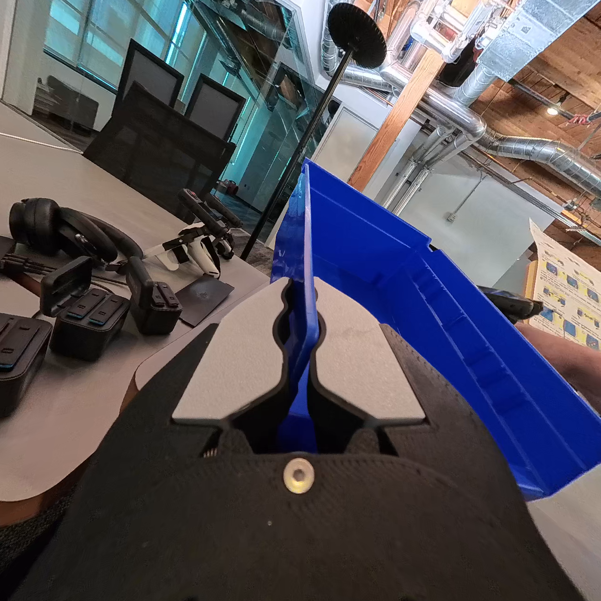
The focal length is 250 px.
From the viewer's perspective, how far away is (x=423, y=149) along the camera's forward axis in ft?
11.735

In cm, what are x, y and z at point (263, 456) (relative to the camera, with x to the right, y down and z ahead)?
(-0.8, 3.2, 5.2)

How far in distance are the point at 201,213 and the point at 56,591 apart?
0.578 meters

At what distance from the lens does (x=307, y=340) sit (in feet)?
0.316

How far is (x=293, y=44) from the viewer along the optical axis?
314.8cm

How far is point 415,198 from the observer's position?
14.369ft

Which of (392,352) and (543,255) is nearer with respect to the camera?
(392,352)

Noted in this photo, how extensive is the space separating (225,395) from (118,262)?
1.545 ft

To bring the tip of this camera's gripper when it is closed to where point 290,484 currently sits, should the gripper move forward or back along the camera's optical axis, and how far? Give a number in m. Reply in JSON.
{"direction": "back", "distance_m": 0.093}

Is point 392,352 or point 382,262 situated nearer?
point 392,352

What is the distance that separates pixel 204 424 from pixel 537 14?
2744 mm

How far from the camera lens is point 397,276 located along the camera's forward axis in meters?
0.375

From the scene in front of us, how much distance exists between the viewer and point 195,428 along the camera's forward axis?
0.061 m

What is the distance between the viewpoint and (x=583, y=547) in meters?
0.255

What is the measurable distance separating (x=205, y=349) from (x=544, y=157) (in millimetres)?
4061

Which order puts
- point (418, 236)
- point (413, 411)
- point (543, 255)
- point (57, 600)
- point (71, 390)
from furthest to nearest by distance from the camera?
point (543, 255) > point (418, 236) > point (71, 390) > point (413, 411) > point (57, 600)

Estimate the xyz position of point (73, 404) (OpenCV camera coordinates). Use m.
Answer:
(-0.218, 0.100, 0.241)

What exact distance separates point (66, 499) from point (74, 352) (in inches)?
5.39

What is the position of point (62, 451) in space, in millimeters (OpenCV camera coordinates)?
(-197, 125, 209)

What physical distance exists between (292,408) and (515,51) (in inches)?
115.48

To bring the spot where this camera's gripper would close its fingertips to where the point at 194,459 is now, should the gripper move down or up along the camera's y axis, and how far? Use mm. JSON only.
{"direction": "down", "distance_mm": 45}

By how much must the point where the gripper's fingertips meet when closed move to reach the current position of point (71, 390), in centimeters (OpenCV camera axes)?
(-22.7, 10.0, 10.8)

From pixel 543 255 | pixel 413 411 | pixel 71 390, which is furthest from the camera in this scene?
pixel 543 255

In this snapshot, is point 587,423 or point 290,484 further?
point 587,423

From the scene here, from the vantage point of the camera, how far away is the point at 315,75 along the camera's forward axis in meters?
3.500

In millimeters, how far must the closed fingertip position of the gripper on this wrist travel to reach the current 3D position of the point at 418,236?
282

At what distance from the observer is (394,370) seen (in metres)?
0.075
